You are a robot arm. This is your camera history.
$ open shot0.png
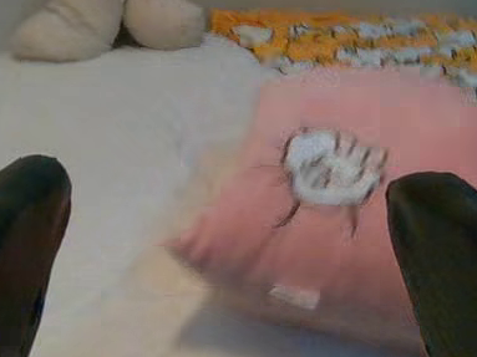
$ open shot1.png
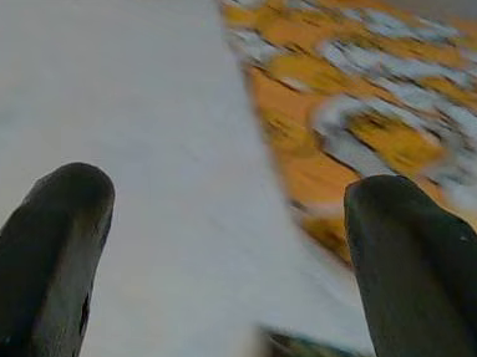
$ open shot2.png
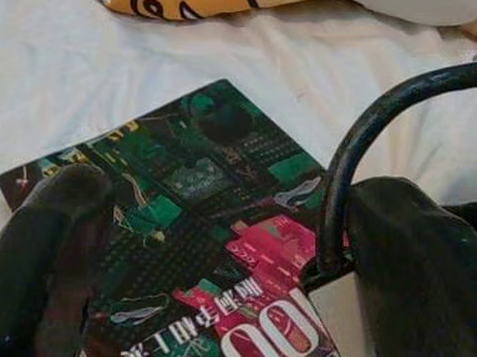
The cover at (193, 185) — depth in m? 0.237m.
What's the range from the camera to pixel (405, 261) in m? 0.080m.
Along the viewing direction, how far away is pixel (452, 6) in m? 0.324m.
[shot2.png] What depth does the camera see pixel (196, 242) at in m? 0.217m.
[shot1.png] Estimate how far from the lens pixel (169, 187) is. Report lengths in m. 0.428m.
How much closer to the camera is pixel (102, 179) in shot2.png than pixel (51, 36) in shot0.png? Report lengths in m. 0.959m.
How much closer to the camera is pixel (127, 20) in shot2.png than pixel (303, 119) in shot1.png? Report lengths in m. 0.201m.
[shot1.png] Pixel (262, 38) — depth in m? 0.795m.
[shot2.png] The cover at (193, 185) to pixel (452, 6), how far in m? 0.209m.
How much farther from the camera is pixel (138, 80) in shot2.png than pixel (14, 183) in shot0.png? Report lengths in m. 0.231m.
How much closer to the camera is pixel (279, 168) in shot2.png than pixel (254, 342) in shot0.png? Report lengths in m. 0.121m.
